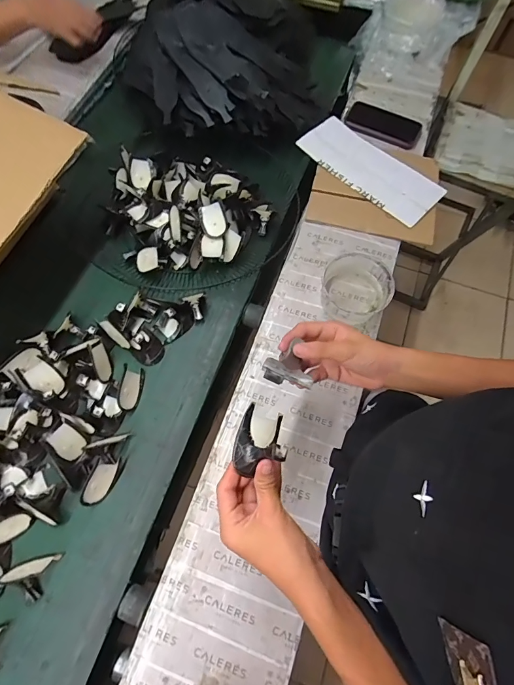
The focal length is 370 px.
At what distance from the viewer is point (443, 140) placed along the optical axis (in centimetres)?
105.4

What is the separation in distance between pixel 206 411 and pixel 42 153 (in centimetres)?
51.5

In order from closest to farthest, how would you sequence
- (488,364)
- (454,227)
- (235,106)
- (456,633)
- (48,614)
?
1. (456,633)
2. (488,364)
3. (48,614)
4. (235,106)
5. (454,227)

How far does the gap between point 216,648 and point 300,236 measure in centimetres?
65.6

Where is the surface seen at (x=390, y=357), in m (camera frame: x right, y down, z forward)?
(0.159, 0.017, 0.436)

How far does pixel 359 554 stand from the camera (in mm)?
376

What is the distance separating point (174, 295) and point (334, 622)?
505 millimetres

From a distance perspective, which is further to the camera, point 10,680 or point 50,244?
point 50,244

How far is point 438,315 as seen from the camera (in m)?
1.612

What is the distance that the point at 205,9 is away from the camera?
2.477 ft

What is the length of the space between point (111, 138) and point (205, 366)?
2.390ft

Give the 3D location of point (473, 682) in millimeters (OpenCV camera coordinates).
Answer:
(124, 194, 210)

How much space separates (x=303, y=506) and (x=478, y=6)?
1.418 metres

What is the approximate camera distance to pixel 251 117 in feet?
2.478

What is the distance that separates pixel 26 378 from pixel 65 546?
9.97 inches

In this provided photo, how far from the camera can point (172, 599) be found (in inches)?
19.14

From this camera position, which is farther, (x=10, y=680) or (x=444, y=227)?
(x=444, y=227)

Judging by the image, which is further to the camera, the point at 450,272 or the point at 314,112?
the point at 450,272

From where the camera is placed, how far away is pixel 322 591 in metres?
0.327

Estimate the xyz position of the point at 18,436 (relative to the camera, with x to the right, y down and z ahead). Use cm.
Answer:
(-34.5, 13.7, 53.2)

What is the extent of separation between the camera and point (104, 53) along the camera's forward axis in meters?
0.951

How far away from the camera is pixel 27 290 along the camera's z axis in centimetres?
68.3

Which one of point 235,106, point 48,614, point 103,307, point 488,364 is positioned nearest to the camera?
point 488,364
